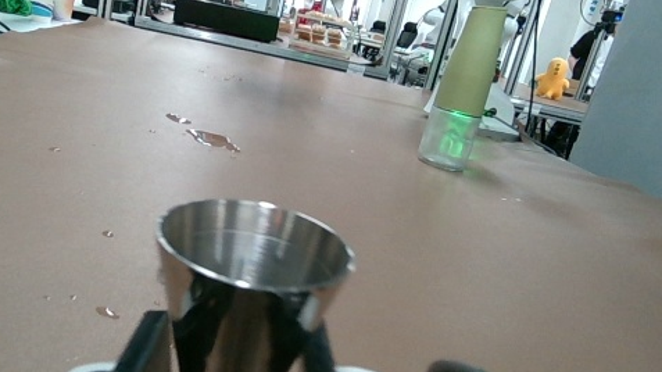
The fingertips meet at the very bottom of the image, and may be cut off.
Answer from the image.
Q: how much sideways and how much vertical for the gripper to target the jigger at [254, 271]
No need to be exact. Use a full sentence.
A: The gripper is lined up with the jigger at [254, 271] once it moves 0 in to the right and 1 in up.
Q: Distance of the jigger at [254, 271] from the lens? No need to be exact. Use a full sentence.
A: The camera sees the jigger at [254, 271] at a depth of 7 in.
